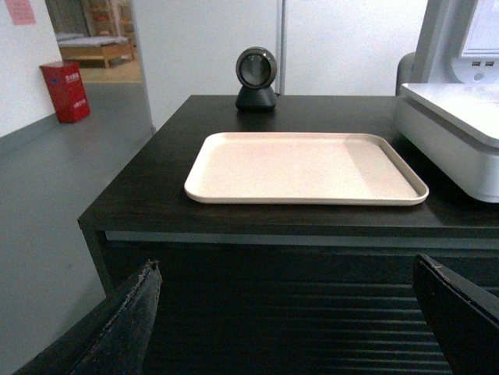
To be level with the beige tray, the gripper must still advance 349 mm.
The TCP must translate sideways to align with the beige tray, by 71 mm to the right.
